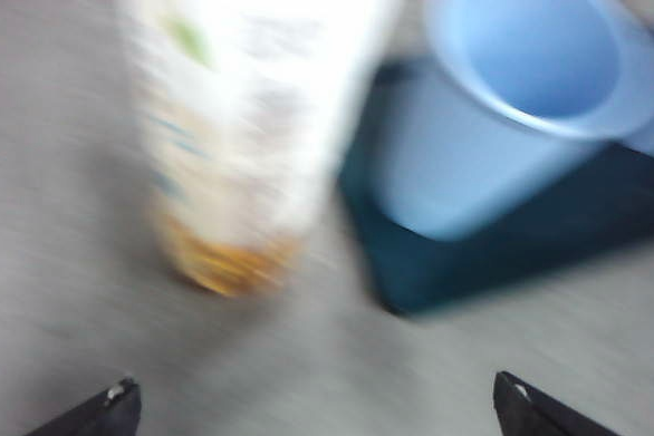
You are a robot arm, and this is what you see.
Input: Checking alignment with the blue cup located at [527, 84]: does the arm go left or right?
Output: Right.
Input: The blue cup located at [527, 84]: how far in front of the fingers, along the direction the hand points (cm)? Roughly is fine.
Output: Around 15 centimeters.
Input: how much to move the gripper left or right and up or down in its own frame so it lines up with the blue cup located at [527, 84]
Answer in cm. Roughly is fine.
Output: 10 centimeters right, then 7 centimeters up.
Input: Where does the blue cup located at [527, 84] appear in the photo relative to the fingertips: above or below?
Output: Above.
